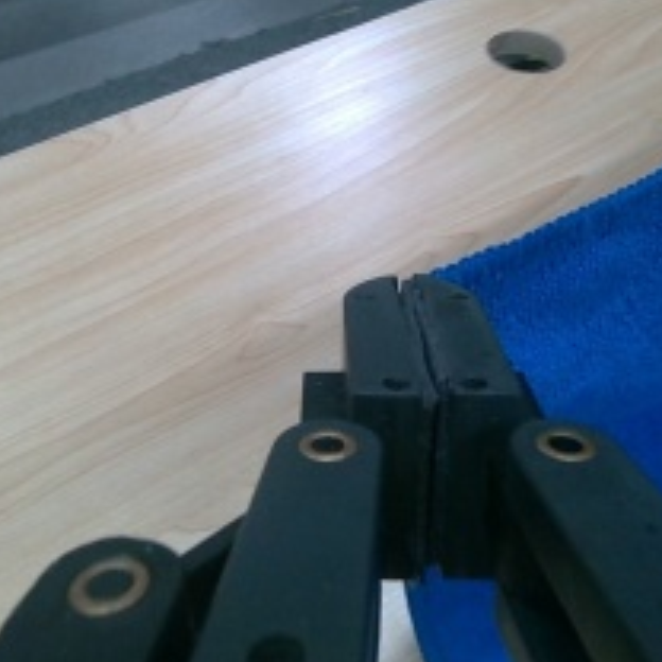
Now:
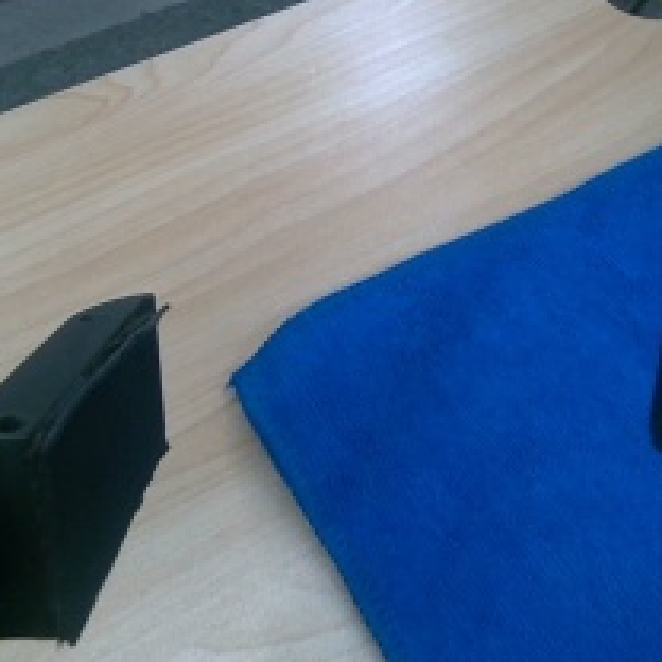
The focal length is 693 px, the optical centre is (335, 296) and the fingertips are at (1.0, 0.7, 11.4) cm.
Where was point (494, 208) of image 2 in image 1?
[401, 217]
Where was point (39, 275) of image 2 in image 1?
[43, 276]
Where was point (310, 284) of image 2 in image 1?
[256, 276]
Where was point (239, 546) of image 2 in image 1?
[206, 460]
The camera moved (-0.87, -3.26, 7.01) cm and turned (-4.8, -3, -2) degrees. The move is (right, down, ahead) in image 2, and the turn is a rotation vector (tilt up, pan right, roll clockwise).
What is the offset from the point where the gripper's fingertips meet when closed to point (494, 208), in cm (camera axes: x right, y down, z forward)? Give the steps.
In image 1: (401, 217)
Lens distortion: small
Corrected for the turn = (401, 217) rotated by (4.8, 3, 2) degrees = (443, 160)
Parallax in x = 443 - 494 = -51 px
Pixels from centre = 443 - 335 = 108 px
Depth = (focal length × move right - pixels from centre × move ahead) / parallax = (693 × (-0.87) - 108 × 7.01) / (-51) = (-602.91 - 757.08) / (-51) = -1359.99 / (-51) = 26.7 cm
Right of the camera = (x - centre x) × depth / focal length = (494 - 335) × 26.7 / 693 = 6.1 cm
Down from the camera = (y - centre y) × depth / focal length = (208 - 296) × 26.7 / 693 = -3.4 cm
From the fingertips = (right, down, depth) - fingertips = (6.1, -3.4, 26.7) - (1.0, 0.7, 11.4) = (5.1, -4.1, 15.3) cm
Between the fingers? no
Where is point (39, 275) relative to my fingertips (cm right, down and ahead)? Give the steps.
In image 1: (43, 276)
Lens distortion: small
Corrected for the turn = (43, 276) rotated by (4.8, 3, 2) degrees = (85, 209)
Parallax in y = 209 - 275 = -66 px
Pixels from centre = 209 - 296 = -87 px
Depth = (focal length × move down - pixels from centre × move ahead) / parallax = (693 × (-3.26) - (-87) × 7.01) / (-66) = (-2259.18 - (-609.87)) / (-66) = -1649.31 / (-66) = 25.0 cm
Right of the camera = (x - centre x) × depth / focal length = (39 - 335) × 25.0 / 693 = -10.7 cm
Down from the camera = (y - centre y) × depth / focal length = (275 - 296) × 25.0 / 693 = -0.8 cm
From the fingertips = (right, down, depth) - fingertips = (-10.7, -0.8, 25.0) - (1.0, 0.7, 11.4) = (-11.7, -1.5, 13.6) cm
Between the fingers? no
